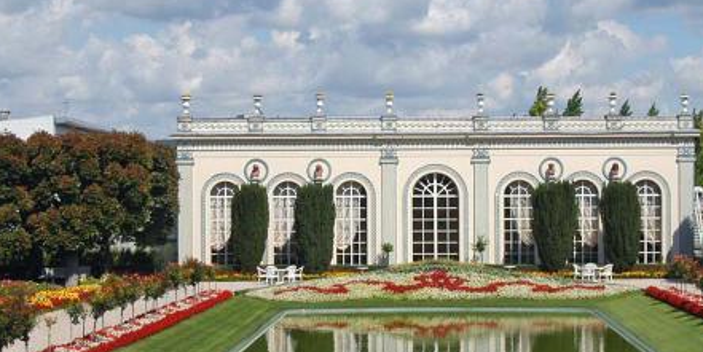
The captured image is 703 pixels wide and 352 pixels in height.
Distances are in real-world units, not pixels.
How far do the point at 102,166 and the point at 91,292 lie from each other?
62.2ft

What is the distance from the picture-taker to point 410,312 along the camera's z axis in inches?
2056

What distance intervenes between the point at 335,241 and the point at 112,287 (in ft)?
90.5

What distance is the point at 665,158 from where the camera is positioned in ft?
221

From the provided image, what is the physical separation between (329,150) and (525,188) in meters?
9.70

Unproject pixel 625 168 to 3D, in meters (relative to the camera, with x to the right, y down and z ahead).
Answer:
(13.23, -0.38, 67.46)

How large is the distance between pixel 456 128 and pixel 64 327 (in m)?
30.5

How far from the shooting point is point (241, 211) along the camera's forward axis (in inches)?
2600

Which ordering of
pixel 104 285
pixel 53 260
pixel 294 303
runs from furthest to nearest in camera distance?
pixel 53 260, pixel 294 303, pixel 104 285

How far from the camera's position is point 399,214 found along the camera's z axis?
6821 cm

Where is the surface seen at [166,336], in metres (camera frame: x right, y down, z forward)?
(-5.25, 4.58, 40.55)

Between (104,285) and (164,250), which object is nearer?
(104,285)

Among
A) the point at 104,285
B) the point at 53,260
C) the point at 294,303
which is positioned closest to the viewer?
the point at 104,285

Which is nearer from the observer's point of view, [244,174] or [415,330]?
[415,330]

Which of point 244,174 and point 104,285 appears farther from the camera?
point 244,174

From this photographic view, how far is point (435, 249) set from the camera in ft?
224

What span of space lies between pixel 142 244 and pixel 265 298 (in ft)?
60.3

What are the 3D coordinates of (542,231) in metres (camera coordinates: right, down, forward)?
(8.89, 2.60, 65.18)

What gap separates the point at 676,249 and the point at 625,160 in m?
4.93

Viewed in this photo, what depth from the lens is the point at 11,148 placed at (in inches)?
2439

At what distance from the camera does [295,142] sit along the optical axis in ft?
225

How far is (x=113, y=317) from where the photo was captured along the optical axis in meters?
45.3

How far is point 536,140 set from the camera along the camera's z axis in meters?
67.9
